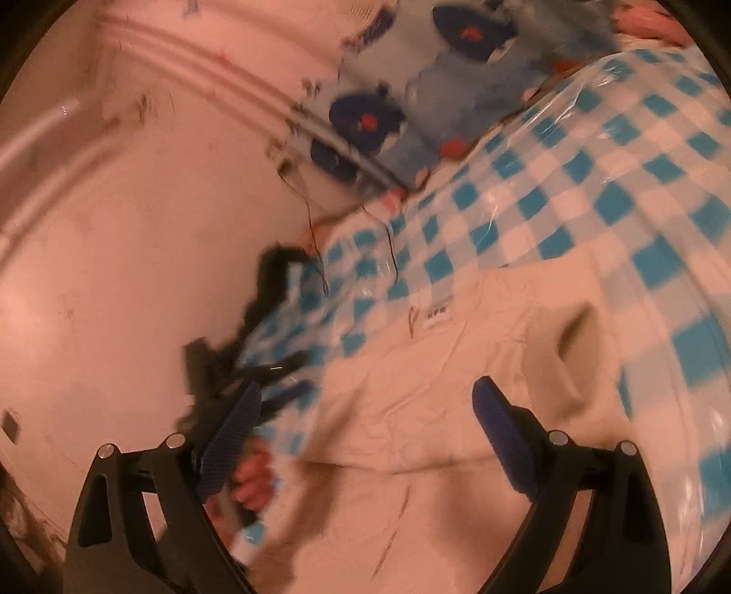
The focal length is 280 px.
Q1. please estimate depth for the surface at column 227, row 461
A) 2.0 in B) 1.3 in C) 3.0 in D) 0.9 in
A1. C

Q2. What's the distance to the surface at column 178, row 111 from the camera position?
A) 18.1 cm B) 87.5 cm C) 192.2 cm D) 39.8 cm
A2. B

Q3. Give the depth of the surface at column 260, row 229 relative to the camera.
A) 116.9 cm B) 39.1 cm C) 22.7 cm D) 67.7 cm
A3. A

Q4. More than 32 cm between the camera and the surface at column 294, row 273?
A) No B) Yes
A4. B

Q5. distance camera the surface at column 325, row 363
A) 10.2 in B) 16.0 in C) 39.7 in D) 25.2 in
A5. D

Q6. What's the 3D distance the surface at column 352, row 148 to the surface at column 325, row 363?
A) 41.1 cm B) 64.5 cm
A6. B

